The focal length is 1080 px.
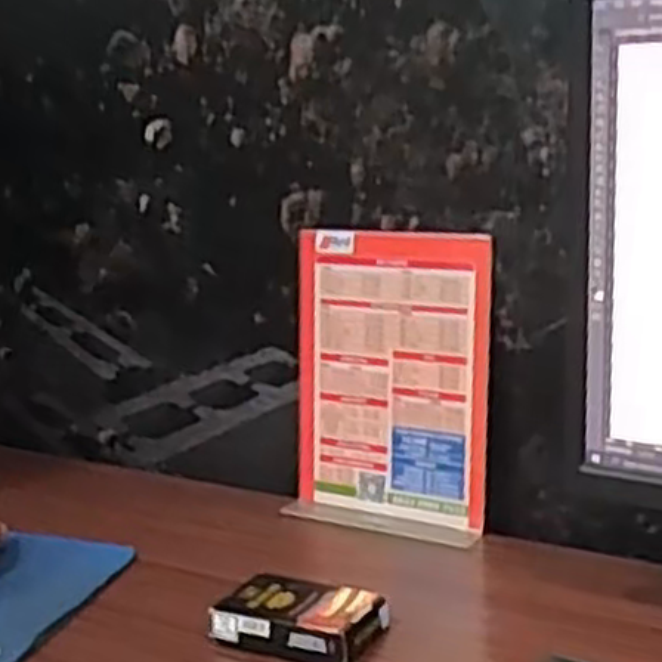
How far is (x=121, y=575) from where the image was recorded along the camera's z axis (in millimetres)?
739

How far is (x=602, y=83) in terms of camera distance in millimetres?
591

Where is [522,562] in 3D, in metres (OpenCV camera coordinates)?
(0.132, 0.159, 0.753)

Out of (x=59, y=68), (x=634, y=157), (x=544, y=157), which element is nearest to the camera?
(x=634, y=157)

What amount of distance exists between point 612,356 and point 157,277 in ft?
1.402

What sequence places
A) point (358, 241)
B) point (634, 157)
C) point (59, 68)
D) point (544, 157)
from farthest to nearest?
1. point (59, 68)
2. point (358, 241)
3. point (544, 157)
4. point (634, 157)

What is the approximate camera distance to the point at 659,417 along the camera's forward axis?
0.618 metres

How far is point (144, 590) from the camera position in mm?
726

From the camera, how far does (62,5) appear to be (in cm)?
88.6

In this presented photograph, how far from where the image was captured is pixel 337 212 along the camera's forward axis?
80.7cm

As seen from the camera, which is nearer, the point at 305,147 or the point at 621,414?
the point at 621,414

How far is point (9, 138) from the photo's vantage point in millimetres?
967

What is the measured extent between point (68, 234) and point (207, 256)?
151mm

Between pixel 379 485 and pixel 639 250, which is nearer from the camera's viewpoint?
pixel 639 250

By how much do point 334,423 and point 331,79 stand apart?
25.6 centimetres

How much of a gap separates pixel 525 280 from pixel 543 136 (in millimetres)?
97

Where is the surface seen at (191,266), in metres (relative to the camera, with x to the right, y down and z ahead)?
(-0.115, -0.053, 0.891)

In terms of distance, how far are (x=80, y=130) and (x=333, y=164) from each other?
249 mm

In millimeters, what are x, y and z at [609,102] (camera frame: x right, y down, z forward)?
(149, -122, 591)

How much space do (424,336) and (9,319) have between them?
0.439 meters

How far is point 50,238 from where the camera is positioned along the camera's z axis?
0.963 m

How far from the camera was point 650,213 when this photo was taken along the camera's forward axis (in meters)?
0.594

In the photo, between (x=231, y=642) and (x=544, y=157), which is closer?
(x=231, y=642)
